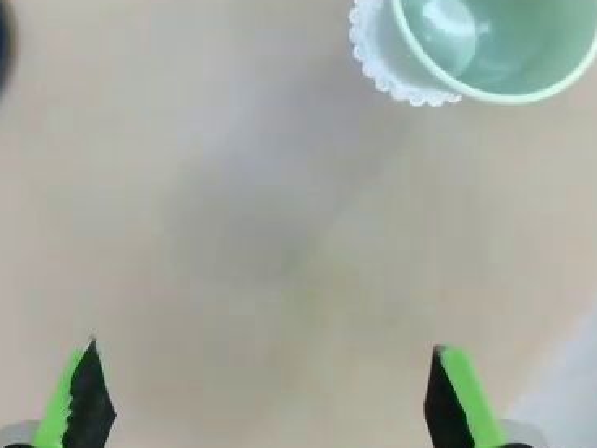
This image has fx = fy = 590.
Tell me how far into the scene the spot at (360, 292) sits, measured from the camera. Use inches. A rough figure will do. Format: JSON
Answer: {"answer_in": 15}
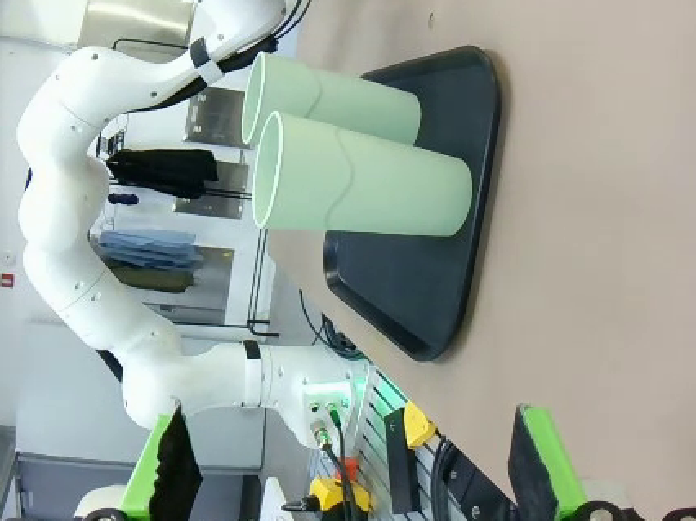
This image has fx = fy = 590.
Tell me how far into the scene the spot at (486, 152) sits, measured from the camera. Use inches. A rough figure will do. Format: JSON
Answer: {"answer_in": 17}
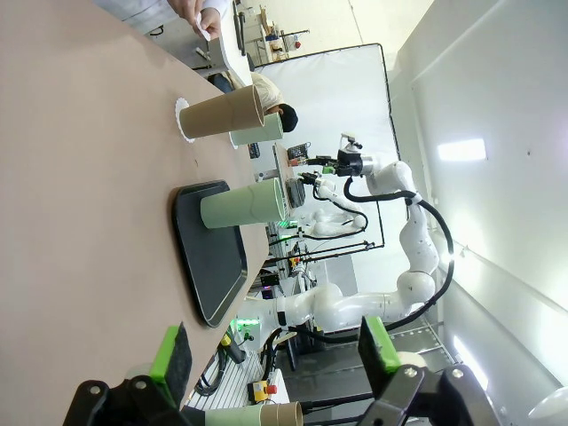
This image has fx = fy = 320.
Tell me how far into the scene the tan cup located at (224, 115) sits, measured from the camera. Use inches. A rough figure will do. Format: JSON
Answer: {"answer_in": 23}
